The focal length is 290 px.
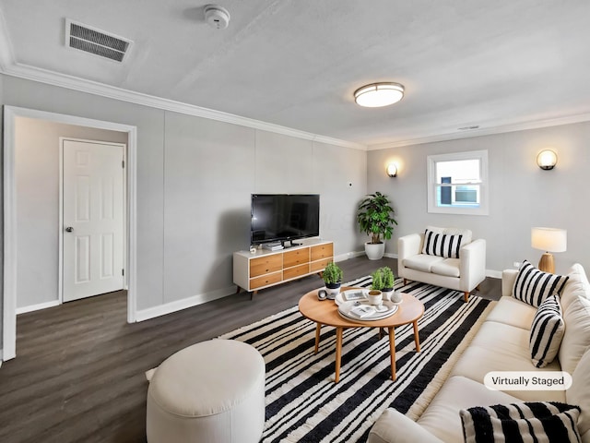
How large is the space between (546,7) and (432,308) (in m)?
2.90

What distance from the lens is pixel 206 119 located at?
146 inches

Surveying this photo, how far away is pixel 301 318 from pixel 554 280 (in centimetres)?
230

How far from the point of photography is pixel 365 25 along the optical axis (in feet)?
6.03

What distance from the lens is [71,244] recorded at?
377 cm

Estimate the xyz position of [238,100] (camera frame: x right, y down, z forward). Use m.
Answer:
(-0.64, -1.38, 3.27)

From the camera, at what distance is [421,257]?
431 cm

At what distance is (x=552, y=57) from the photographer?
2299mm

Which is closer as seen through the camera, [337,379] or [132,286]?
[337,379]

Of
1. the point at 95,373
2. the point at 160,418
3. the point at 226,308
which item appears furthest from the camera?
the point at 226,308

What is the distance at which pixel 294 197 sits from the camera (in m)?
4.43

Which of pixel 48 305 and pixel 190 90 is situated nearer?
pixel 190 90

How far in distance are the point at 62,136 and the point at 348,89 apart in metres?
3.58

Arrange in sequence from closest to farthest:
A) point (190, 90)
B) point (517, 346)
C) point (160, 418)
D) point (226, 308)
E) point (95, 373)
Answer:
1. point (160, 418)
2. point (517, 346)
3. point (95, 373)
4. point (190, 90)
5. point (226, 308)

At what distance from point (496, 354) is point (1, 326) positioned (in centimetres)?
377

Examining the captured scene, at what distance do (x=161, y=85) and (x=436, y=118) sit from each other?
3561 millimetres

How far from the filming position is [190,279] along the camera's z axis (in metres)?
3.65

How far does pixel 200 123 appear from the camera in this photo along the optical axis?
12.0 feet

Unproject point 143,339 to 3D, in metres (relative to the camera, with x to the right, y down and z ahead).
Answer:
(-1.49, 1.15, 2.82)

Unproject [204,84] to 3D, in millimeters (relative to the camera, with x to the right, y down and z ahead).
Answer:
(-892, -1344, 2826)

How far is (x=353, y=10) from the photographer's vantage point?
169cm

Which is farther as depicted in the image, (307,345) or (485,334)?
(307,345)

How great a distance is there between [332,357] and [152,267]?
2232 millimetres
